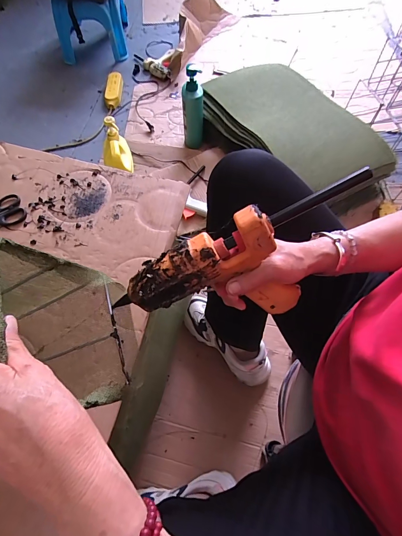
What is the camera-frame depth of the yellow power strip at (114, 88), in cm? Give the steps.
Edges: (116, 71), (111, 109)
Actual size parallel to the image plane ≈ 15.2 cm
Size in pixels = √((116 - 111)² + (109 - 71)²) = 38 px
Focal length ≈ 310 px
Depth = focal length × actual size / size in pixels = 310 × 15.2 / 38 = 124.0 cm
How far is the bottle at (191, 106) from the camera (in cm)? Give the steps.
Edges: (191, 64), (191, 148)
Actual size parallel to the image plane ≈ 27.5 cm
Size in pixels = 148 - 64 = 84 px
Depth = focal length × actual size / size in pixels = 310 × 27.5 / 84 = 101.5 cm
